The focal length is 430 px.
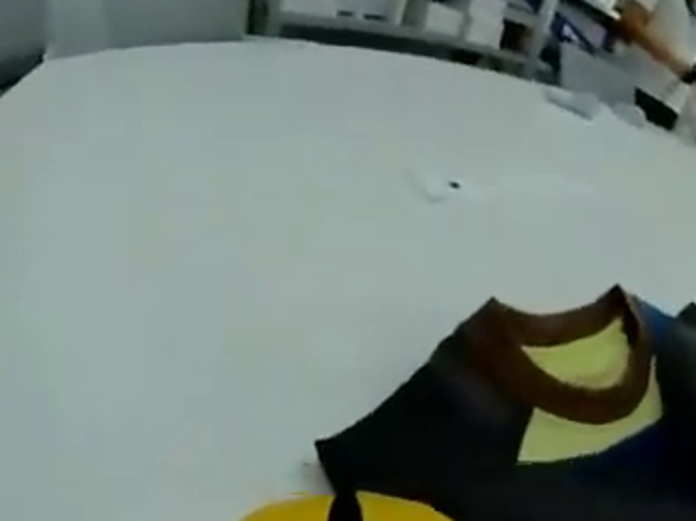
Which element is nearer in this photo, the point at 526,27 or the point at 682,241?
the point at 682,241

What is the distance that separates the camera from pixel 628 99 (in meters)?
1.178

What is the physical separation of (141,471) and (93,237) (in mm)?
155

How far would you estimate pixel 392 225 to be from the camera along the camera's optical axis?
28.0 cm

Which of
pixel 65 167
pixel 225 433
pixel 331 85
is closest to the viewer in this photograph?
pixel 225 433

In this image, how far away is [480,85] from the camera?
0.747 meters

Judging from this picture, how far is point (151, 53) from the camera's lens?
62.4 centimetres

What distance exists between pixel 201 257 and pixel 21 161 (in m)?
0.237

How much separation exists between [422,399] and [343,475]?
1.64 inches

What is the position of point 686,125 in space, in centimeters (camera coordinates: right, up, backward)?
(147.3, 63.9, -136.1)

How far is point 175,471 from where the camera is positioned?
5.16 inches

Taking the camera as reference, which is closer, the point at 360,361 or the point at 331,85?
the point at 360,361

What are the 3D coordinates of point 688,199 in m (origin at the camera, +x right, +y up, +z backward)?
(0.584, 0.122, -0.556)

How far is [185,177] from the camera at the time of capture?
0.291 meters

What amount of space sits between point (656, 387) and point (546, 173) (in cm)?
30.7

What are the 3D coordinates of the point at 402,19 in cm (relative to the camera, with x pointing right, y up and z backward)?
(29.0, 132.0, -204.1)

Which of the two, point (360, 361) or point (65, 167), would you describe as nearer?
point (360, 361)

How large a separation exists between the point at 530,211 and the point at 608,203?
0.154 m

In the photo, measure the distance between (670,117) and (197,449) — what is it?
6.180ft

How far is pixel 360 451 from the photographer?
13.3 centimetres

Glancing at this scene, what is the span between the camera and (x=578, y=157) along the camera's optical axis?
521 mm

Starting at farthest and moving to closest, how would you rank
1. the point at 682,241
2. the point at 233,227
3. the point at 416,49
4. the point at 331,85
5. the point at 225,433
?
the point at 416,49 > the point at 331,85 > the point at 682,241 > the point at 233,227 > the point at 225,433

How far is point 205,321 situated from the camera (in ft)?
0.623
